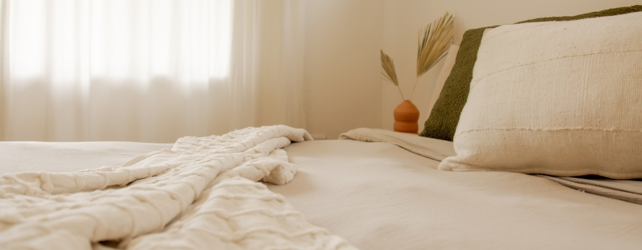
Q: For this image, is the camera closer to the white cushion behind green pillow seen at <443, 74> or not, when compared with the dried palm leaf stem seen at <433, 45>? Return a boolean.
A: true
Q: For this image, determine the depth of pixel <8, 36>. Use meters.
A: 2.545 m
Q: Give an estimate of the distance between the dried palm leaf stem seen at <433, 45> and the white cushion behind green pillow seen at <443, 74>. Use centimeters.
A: 42.4 cm
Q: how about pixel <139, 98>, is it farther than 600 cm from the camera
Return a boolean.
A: false
